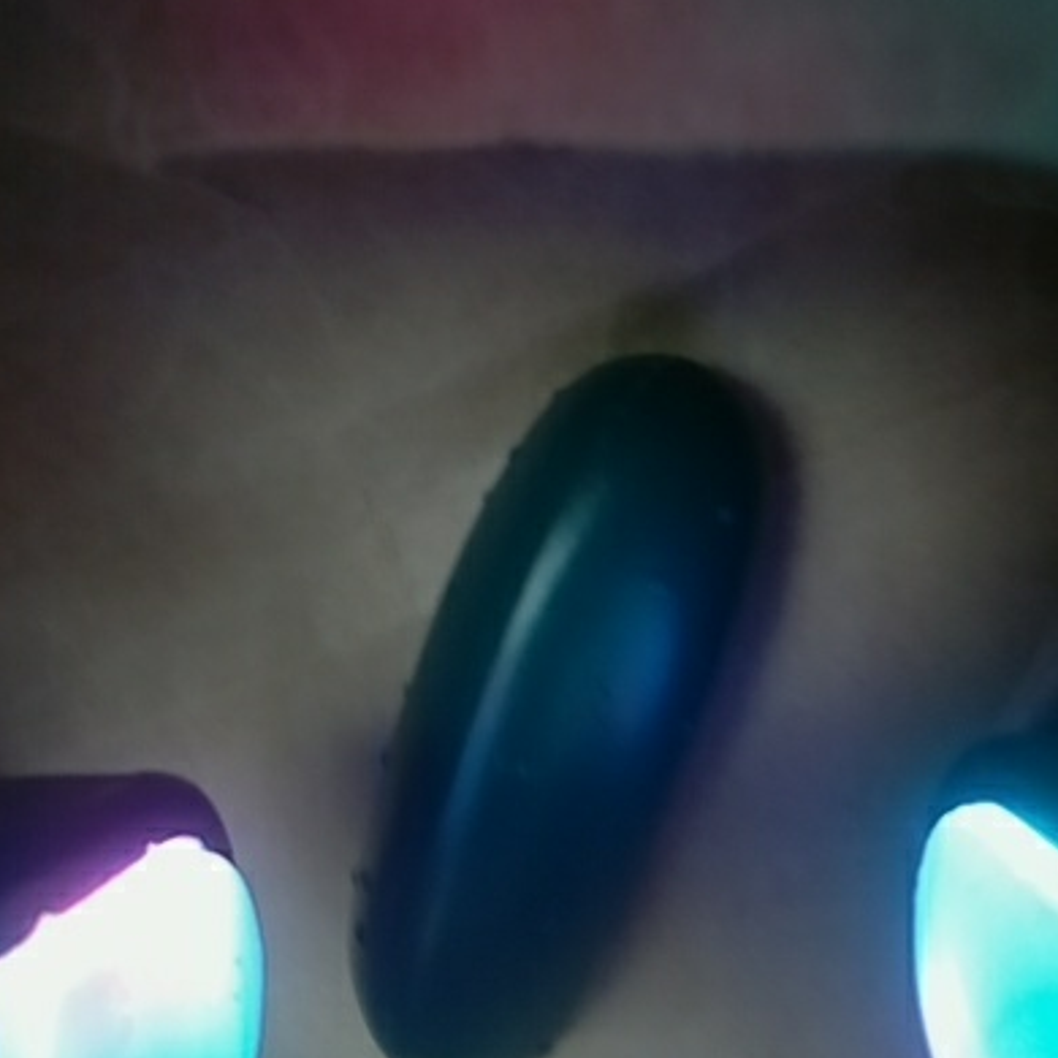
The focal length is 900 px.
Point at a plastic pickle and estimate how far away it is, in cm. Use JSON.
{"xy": [565, 717], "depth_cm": 6.7}
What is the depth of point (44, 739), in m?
0.097
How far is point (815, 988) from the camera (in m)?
0.080
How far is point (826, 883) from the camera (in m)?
0.080
